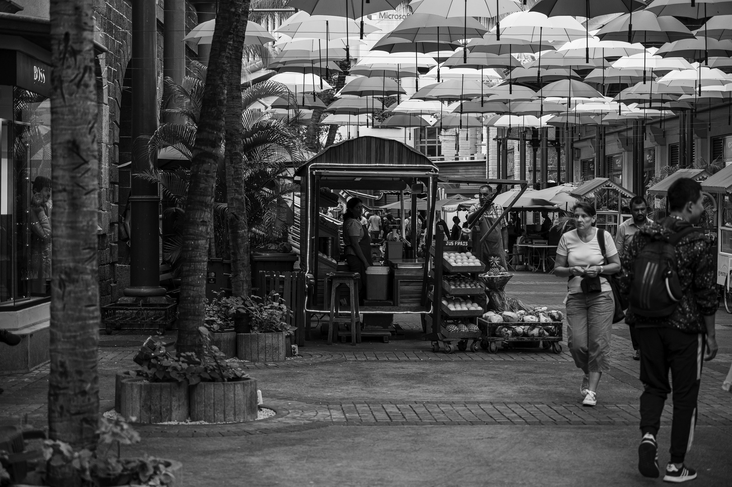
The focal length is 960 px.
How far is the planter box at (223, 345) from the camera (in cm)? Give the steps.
Opposite edges: (227, 331), (227, 359)
Physical size: about 31.4 cm
Size in the image = 359 - 331 = 28 px
Distance = focal length * physical size / size in the image = 960 * 31.4 / 28 = 1076.6 cm
